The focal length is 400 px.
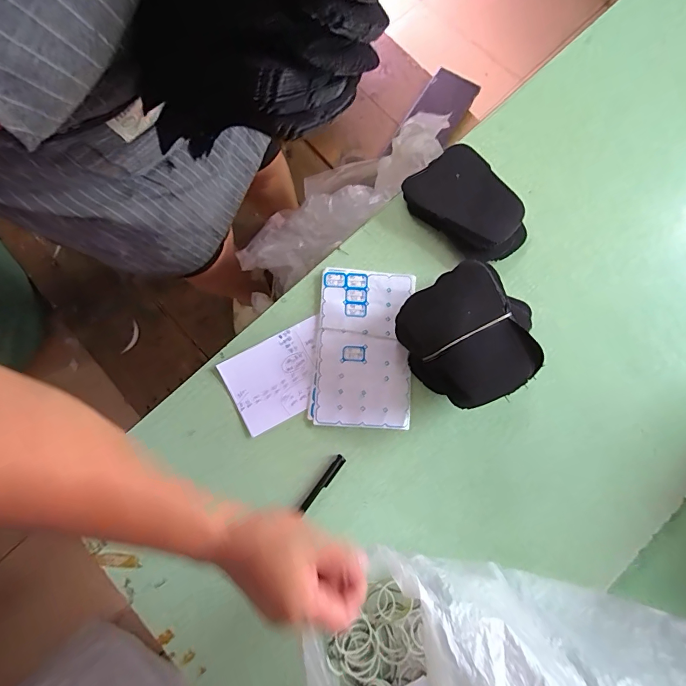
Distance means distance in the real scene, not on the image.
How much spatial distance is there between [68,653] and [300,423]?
3.997 ft

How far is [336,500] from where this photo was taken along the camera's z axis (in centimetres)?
48.1

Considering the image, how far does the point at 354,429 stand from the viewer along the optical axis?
0.497 metres

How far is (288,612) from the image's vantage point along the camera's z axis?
0.909 ft

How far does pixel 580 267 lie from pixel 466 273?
203mm

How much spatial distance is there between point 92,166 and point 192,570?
17.29 inches

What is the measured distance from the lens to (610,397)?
1.670ft

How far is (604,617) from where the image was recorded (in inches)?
16.56

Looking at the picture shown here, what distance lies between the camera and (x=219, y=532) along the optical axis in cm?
28.3

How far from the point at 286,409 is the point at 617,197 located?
1.820 ft

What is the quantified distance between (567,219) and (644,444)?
0.310 meters

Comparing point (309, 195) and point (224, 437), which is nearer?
point (224, 437)

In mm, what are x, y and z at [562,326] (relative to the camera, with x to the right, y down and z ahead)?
(284, -22, 521)

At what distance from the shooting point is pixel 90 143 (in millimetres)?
348

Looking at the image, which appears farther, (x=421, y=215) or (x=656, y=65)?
(x=656, y=65)

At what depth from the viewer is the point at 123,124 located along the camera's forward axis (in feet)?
1.150

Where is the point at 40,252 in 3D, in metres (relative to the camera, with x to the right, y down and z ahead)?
(-0.900, -0.271, 1.198)

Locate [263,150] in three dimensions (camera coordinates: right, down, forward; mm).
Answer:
(-123, -299, 627)

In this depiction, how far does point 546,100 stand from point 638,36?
0.669ft

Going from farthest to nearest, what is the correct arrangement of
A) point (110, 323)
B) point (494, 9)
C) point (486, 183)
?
point (494, 9), point (110, 323), point (486, 183)

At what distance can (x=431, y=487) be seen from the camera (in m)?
0.493

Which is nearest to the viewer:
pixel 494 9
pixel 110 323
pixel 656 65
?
pixel 656 65

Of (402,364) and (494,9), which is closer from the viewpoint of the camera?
(402,364)
